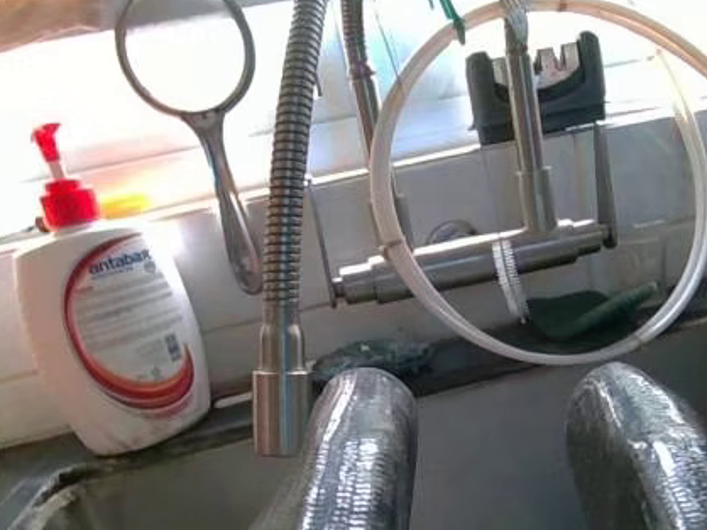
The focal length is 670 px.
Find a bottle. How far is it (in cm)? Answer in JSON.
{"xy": [112, 332], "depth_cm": 39.2}
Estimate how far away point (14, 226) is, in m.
0.48
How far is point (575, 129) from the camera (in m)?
0.47
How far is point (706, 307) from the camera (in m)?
0.47
